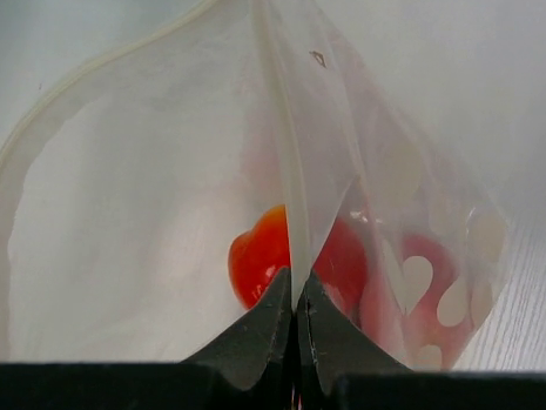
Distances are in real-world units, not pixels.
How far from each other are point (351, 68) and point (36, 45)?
28.5 cm

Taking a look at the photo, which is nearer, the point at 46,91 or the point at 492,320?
the point at 492,320

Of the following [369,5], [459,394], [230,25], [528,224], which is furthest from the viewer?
[230,25]

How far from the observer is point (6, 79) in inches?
16.96

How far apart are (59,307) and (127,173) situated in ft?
0.41

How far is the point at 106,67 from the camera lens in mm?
398

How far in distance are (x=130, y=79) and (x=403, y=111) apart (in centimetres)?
22.1

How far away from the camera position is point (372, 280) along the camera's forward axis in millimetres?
288

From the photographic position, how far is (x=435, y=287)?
0.974ft

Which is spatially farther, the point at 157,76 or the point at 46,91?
the point at 46,91

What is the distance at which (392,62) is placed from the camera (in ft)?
1.08

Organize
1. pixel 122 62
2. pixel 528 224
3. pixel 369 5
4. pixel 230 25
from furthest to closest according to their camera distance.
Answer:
pixel 122 62
pixel 230 25
pixel 369 5
pixel 528 224

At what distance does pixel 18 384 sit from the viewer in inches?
1.34

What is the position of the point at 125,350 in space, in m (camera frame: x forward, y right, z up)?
(0.368, -0.116, -0.115)

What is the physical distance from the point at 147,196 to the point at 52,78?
0.15 metres

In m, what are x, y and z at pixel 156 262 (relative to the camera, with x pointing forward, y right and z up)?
(0.366, -0.090, -0.045)

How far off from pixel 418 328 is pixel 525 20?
22.2 cm

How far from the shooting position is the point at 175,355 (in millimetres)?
355

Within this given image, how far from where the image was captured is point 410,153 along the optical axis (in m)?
0.31

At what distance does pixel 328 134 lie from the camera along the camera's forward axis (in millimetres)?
317

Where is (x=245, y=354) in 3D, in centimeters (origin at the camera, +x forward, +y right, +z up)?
(8.0, -0.5, -2.6)

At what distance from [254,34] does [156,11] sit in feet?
0.32

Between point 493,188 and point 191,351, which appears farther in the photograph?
point 191,351
